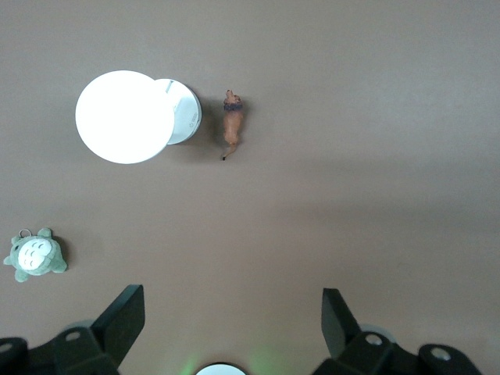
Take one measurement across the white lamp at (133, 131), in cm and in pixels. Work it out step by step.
Real size ~ 11.1 cm
Edge pixels: (127, 163), (146, 76)
Size in the image = sqrt((146 - 127)**2 + (163 - 76)**2) = 89 px
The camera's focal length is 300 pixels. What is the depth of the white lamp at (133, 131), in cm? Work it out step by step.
Depth = focal length * real size / size in the image = 300 * 11.1 / 89 = 37.4 cm
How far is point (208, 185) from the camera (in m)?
0.617
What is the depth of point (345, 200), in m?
0.626
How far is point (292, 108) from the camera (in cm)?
58.7
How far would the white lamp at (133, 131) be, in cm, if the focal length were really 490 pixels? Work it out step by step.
Depth = focal length * real size / size in the image = 490 * 11.1 / 89 = 61.1 cm
